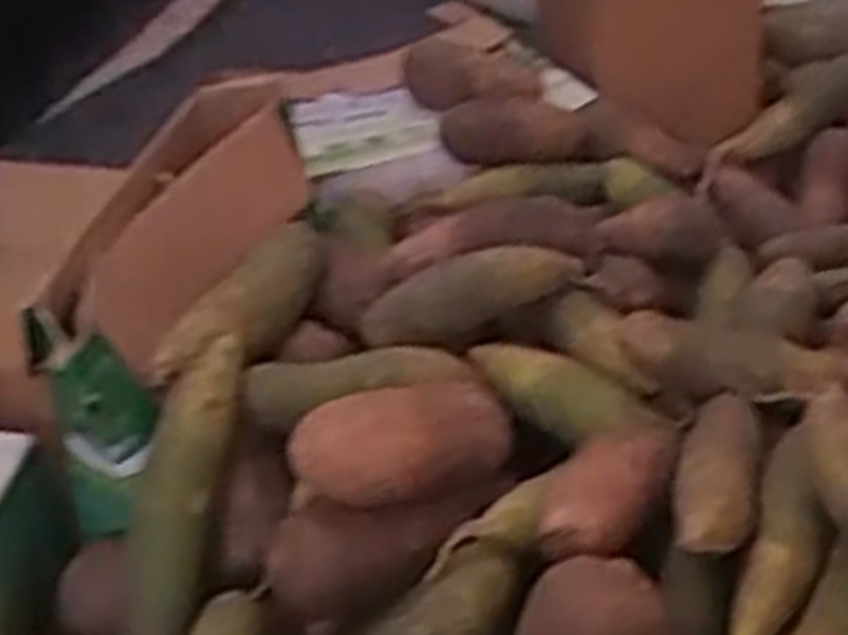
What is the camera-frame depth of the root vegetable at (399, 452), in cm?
93.2
